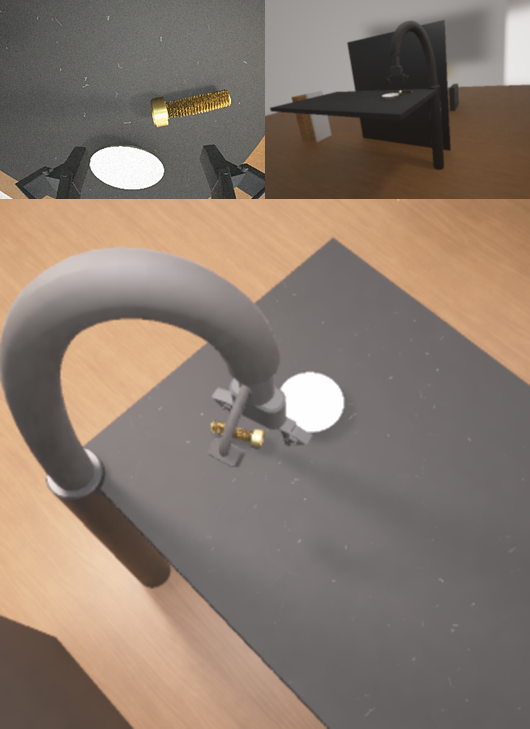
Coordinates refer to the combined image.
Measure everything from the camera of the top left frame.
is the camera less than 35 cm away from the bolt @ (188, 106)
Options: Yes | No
Yes

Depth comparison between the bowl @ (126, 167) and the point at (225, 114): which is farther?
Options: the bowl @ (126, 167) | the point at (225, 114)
the bowl @ (126, 167)

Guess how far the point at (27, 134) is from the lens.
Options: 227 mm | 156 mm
227 mm

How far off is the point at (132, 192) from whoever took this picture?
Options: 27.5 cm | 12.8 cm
27.5 cm

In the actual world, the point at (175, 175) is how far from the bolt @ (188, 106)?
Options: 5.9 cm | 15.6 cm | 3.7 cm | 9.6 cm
15.6 cm

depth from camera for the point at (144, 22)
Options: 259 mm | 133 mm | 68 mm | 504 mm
133 mm

